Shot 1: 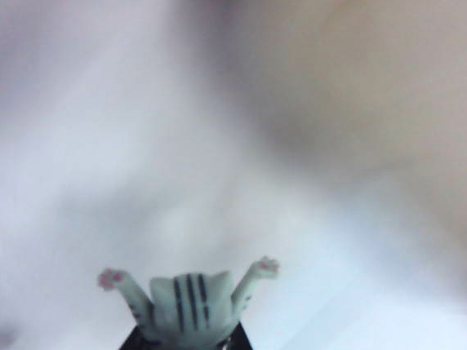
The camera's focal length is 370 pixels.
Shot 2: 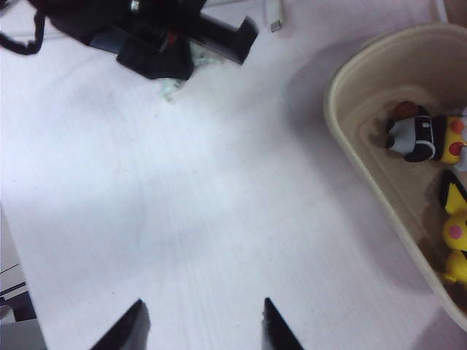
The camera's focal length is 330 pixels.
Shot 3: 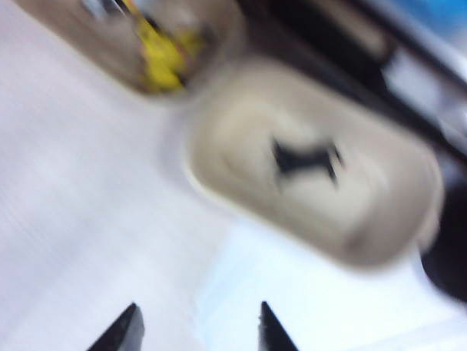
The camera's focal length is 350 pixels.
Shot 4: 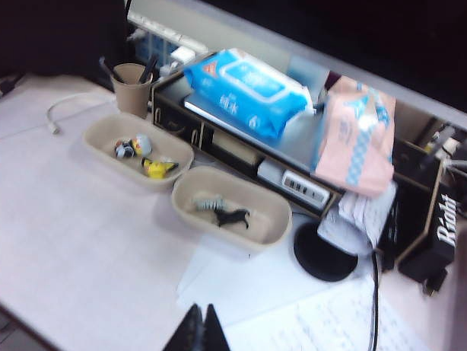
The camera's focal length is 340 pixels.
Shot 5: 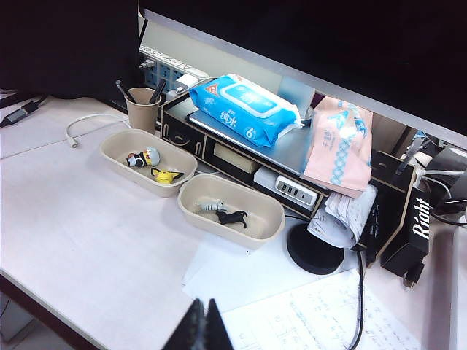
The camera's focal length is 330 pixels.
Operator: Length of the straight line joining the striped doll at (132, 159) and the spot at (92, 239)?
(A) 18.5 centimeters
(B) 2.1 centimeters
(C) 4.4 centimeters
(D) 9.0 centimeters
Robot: (A) 18.5 centimeters
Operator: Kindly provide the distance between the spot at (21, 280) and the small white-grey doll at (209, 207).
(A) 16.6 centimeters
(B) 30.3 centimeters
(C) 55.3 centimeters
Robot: (B) 30.3 centimeters
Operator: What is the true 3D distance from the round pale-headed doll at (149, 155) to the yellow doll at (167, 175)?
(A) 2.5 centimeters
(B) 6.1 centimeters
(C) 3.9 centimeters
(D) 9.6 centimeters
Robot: (B) 6.1 centimeters
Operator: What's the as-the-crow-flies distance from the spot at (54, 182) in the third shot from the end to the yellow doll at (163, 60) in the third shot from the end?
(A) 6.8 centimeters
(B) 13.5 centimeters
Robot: (B) 13.5 centimeters
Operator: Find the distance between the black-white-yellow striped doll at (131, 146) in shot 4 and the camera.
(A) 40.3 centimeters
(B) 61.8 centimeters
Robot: (B) 61.8 centimeters
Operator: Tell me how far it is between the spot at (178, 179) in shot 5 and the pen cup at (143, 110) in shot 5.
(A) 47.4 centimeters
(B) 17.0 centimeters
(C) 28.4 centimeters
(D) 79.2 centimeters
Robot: (B) 17.0 centimeters
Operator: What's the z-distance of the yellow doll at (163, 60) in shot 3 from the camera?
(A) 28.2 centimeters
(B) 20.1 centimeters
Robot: (A) 28.2 centimeters
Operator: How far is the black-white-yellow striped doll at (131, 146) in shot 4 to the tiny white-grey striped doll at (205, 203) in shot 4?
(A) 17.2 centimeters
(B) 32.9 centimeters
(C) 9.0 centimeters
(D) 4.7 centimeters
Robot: (A) 17.2 centimeters
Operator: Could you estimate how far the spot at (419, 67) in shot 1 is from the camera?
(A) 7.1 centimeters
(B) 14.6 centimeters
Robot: (B) 14.6 centimeters
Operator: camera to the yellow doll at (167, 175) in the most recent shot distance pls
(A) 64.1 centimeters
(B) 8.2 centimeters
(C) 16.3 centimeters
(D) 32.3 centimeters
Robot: (A) 64.1 centimeters
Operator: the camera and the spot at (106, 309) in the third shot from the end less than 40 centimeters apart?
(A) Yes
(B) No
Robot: (A) Yes
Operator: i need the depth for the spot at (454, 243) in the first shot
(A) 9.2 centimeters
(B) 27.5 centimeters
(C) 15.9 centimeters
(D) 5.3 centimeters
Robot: (C) 15.9 centimeters
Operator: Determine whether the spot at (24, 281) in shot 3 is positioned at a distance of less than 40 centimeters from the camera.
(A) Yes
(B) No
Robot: (A) Yes
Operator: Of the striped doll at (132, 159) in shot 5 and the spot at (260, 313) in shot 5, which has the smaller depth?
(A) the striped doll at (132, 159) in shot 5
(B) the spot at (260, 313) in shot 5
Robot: (B) the spot at (260, 313) in shot 5
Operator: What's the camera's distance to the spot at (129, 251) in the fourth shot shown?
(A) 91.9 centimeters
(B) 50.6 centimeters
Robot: (B) 50.6 centimeters
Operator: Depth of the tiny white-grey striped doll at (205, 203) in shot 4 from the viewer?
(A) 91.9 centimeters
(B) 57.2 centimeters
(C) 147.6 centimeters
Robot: (B) 57.2 centimeters
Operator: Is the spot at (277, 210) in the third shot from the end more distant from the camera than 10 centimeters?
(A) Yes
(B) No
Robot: (A) Yes
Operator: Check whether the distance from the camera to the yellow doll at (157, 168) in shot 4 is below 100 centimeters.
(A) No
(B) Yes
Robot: (B) Yes
